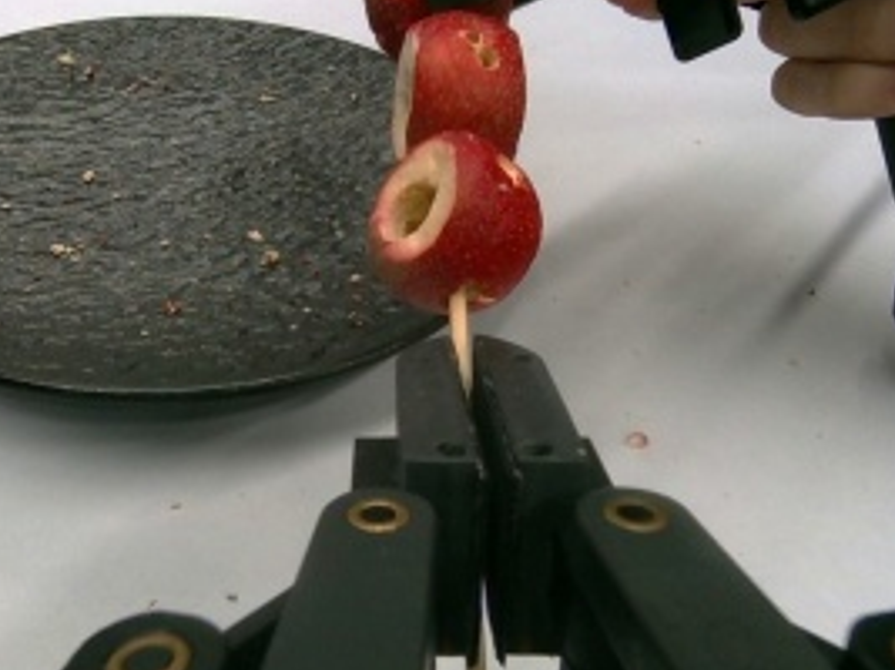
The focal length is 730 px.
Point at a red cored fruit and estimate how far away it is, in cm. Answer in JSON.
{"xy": [454, 222], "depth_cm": 10.1}
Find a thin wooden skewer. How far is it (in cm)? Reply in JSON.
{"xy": [464, 350], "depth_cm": 10.6}
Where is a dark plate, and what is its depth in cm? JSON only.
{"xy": [85, 202], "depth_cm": 22.5}
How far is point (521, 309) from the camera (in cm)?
22.9
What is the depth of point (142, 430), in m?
0.179
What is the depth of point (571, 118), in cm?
32.7
